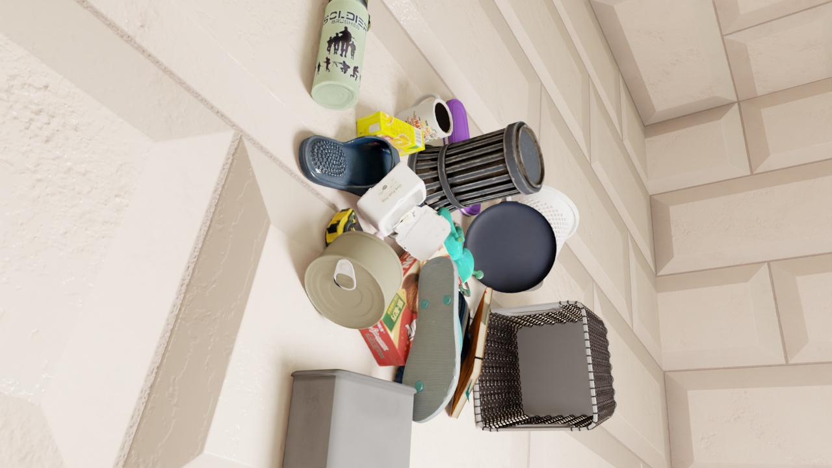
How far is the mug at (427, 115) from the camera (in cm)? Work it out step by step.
Edges: (401, 120), (437, 94)
Real span parallel to the image plane: about 8.7 cm
Span in pixels = sqrt((437 - 401)^2 + (120 - 94)^2) = 44 px
Focal length: about 600 px
Distance = focal length * real span / span in pixels = 600 * 8.7 / 44 = 118.6 cm
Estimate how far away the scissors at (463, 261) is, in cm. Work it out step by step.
Edges: (463, 230), (464, 295)
Real span parallel to the image plane: about 13.7 cm
Span in pixels = sqrt((464 - 463)^2 + (295 - 230)^2) = 65 px
Distance = focal length * real span / span in pixels = 600 * 13.7 / 65 = 126.5 cm
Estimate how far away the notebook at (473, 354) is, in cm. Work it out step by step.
Edges: (489, 288), (456, 418)
Real span parallel to the image plane: about 24.3 cm
Span in pixels = sqrt((489 - 456)^2 + (418 - 288)^2) = 134 px
Distance = focal length * real span / span in pixels = 600 * 24.3 / 134 = 108.8 cm
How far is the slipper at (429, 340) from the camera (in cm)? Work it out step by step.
Edges: (448, 257), (420, 422)
Real span parallel to the image plane: about 26.8 cm
Span in pixels = sqrt((448 - 420)^2 + (422 - 257)^2) = 167 px
Distance = focal length * real span / span in pixels = 600 * 26.8 / 167 = 96.3 cm
